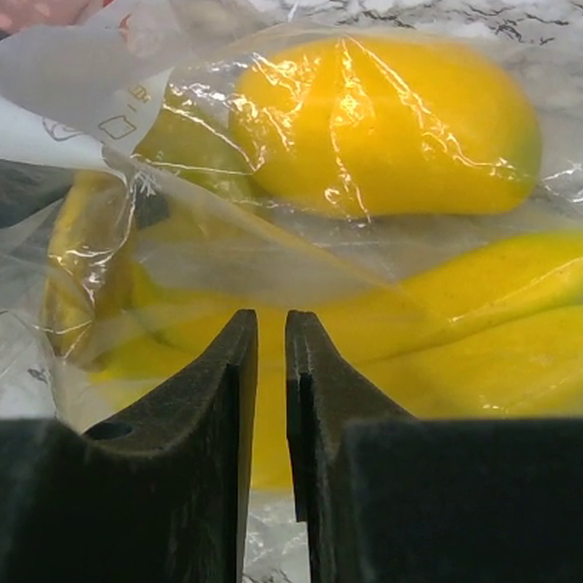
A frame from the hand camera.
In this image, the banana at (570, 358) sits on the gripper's right.
